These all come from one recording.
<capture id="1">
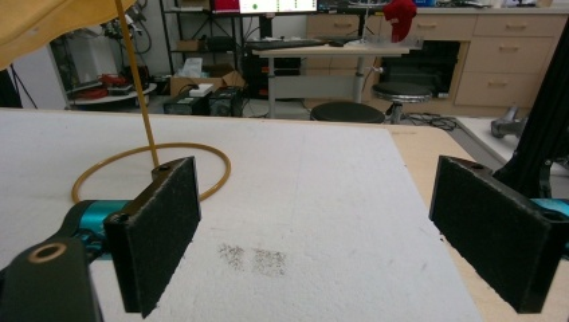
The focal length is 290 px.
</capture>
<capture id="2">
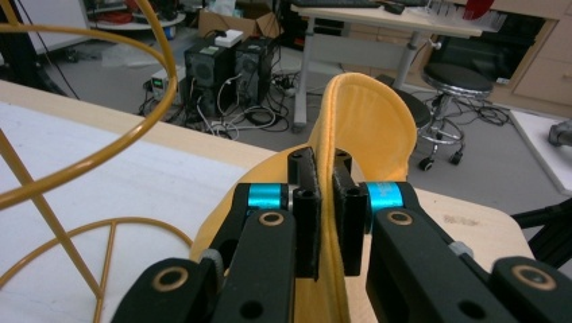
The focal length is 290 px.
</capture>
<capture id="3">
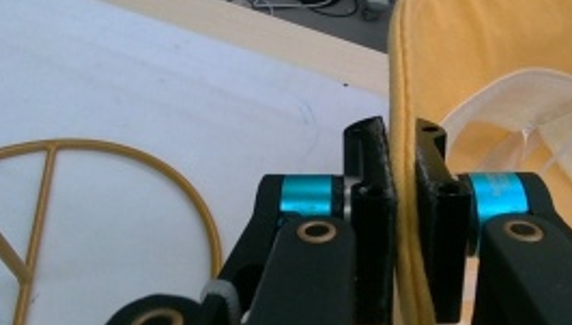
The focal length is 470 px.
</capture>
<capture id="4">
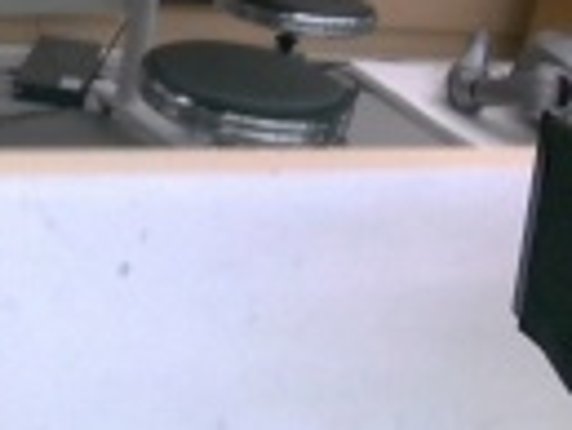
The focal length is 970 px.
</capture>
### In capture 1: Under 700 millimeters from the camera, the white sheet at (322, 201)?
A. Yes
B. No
A

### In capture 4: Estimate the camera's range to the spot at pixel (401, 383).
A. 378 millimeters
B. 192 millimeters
A

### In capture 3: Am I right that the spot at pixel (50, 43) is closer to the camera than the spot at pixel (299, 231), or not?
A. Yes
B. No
B

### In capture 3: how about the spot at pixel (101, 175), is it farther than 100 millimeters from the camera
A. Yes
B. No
A

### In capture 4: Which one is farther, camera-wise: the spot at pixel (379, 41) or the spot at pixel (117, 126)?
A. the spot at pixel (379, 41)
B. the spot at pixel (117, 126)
A

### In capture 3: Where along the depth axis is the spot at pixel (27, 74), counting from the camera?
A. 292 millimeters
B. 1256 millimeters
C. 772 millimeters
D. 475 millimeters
A

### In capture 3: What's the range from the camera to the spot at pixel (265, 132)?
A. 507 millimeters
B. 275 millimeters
B

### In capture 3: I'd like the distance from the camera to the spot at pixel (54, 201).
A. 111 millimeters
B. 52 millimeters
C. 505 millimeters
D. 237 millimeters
D

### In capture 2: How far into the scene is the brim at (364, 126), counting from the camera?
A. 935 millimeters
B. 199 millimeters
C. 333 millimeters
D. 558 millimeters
B

